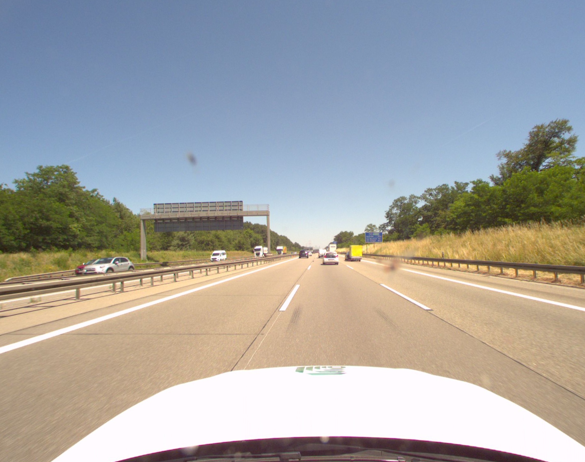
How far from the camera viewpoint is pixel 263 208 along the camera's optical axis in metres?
49.7

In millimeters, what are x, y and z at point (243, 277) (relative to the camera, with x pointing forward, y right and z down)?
(17872, -2757, 2644)

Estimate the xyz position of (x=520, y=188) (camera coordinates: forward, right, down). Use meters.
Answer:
(33.33, 25.97, -4.81)

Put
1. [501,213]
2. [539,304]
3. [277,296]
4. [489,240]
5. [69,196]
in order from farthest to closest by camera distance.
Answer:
[69,196] → [501,213] → [489,240] → [277,296] → [539,304]

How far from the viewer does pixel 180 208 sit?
5121cm

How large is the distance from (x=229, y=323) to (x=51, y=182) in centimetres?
5926

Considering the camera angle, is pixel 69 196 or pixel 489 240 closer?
pixel 489 240

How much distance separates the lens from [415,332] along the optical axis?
17.2 feet

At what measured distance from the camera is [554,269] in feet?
41.2

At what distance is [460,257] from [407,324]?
2310cm

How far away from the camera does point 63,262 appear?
3432cm

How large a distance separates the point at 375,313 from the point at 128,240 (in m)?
62.7

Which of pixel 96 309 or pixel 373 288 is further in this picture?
pixel 373 288

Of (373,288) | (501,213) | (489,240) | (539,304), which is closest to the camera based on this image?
(539,304)

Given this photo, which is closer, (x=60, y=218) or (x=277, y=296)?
(x=277, y=296)

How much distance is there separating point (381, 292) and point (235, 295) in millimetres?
4994

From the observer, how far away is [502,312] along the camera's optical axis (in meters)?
6.73

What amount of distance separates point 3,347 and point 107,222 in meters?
55.7

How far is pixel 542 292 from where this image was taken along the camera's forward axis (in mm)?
9703

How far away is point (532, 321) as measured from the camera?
580 centimetres

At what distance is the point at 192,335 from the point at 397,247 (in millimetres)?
48972

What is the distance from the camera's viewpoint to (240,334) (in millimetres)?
5532

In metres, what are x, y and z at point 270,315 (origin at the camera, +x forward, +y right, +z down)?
(6.98, -0.46, 1.92)
